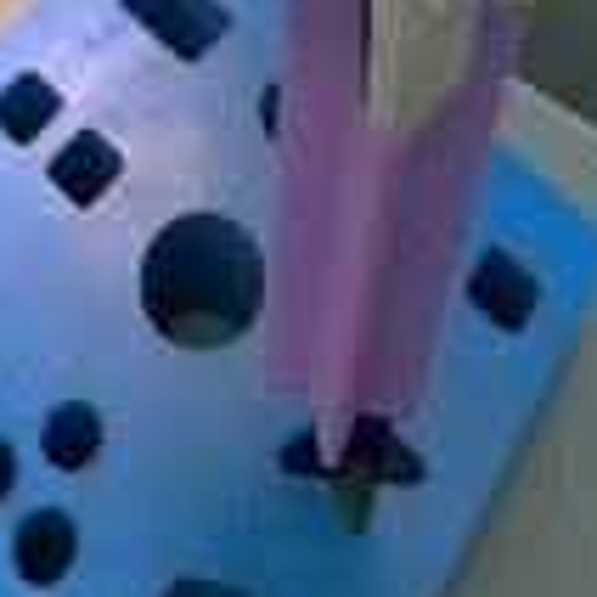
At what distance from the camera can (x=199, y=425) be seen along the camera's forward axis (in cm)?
28.1

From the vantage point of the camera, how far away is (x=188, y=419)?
0.925 ft

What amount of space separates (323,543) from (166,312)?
0.342 ft

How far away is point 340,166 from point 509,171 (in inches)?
6.54

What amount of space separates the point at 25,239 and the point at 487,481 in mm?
166

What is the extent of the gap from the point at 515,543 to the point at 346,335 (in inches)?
6.17

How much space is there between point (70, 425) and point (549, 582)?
6.81 inches

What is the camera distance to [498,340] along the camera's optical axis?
0.993 feet

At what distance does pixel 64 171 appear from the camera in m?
0.326

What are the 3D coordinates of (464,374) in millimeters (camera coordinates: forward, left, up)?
(297, -55, -18)

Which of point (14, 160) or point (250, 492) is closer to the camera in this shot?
point (250, 492)

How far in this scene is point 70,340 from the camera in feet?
0.949

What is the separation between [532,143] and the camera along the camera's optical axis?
0.403 m

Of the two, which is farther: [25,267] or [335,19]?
[25,267]

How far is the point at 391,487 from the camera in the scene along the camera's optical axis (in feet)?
0.991

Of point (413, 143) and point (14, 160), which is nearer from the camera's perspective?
point (413, 143)

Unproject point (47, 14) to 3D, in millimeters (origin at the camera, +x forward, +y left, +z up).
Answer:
(346, 101, 86)

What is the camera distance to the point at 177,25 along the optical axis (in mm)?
381

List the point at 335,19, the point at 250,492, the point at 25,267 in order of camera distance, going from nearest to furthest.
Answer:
the point at 335,19, the point at 250,492, the point at 25,267

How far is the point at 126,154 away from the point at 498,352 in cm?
14.3

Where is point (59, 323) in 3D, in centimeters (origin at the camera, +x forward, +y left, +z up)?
(29.1, 7.9, -0.6)

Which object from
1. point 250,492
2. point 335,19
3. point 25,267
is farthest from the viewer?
point 25,267

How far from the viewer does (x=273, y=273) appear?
0.676 ft
